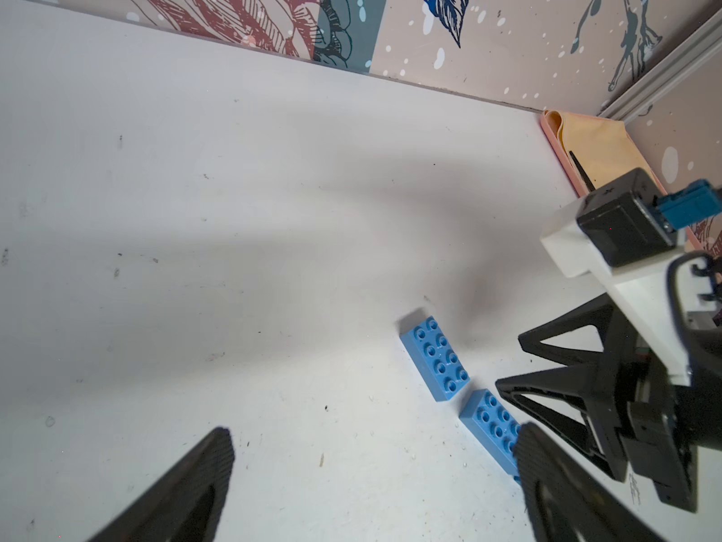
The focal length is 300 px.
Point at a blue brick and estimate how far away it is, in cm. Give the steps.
Pixel: (425, 343)
Edge pixels: (418, 370), (452, 350)
Apparent span = sqrt((452 - 418)**2 + (370 - 350)**2) = 39 px
Physical span ~ 3.4 cm
Distance from the camera = focal length * physical span / apparent span = 300 * 3.4 / 39 = 26.2 cm
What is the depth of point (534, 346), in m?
0.23
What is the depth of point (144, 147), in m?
0.27
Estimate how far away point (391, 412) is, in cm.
25.4
